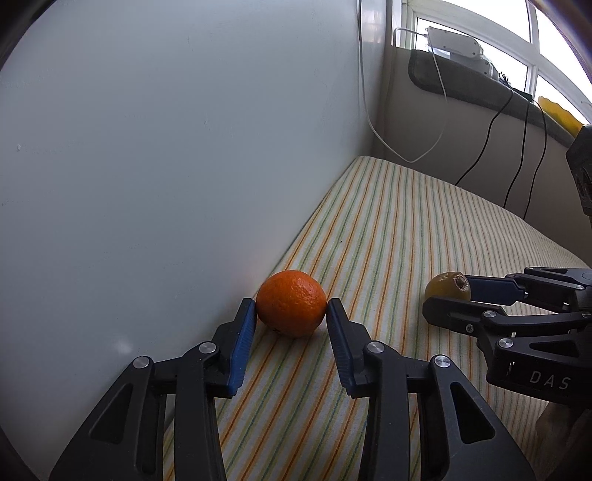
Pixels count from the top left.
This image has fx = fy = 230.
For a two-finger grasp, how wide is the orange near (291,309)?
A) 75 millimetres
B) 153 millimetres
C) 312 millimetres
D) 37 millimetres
D
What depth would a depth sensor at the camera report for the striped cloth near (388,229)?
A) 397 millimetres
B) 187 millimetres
B
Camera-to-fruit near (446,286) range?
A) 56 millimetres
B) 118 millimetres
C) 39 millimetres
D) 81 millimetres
B
